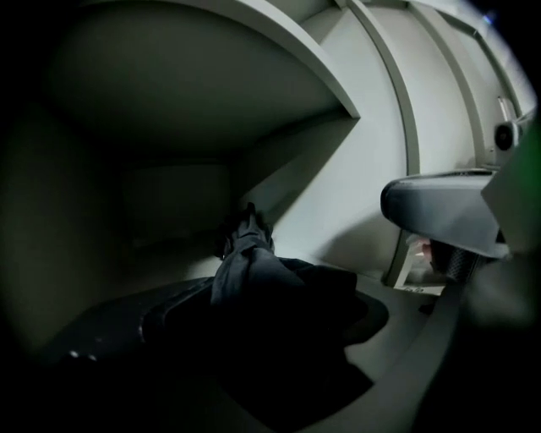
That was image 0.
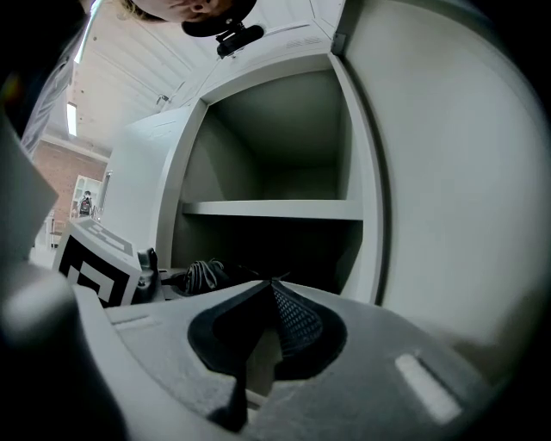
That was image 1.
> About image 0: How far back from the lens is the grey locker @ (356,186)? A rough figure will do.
approximately 5 in
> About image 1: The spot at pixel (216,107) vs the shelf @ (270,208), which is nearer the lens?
the shelf @ (270,208)
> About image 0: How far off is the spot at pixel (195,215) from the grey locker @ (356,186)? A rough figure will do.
approximately 14 in
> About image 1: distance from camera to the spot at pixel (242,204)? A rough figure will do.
approximately 7 in
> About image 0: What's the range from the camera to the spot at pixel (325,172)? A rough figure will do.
approximately 6 in
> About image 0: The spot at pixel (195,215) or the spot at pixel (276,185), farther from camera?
the spot at pixel (195,215)
